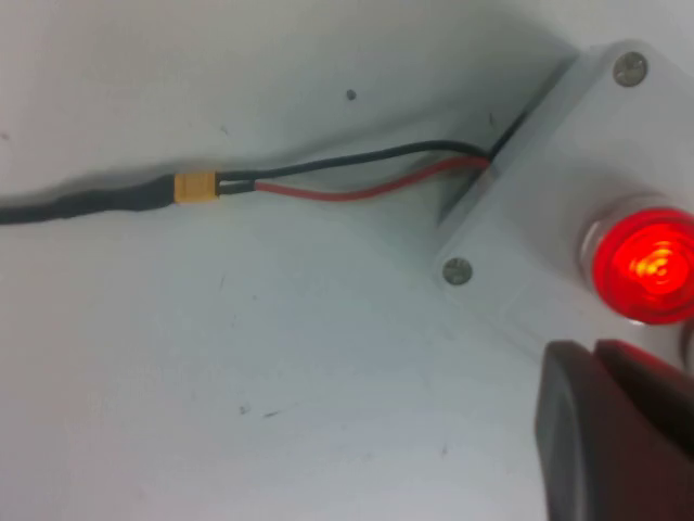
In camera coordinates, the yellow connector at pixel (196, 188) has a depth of 23.5 cm.
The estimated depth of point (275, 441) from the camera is 26.1 cm.
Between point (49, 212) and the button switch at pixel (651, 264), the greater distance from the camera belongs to point (49, 212).
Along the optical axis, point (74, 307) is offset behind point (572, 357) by 16.1 cm.
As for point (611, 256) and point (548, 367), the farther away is point (611, 256).
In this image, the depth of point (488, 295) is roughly 16.2 cm.
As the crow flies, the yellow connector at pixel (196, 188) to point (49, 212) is 6.2 cm.
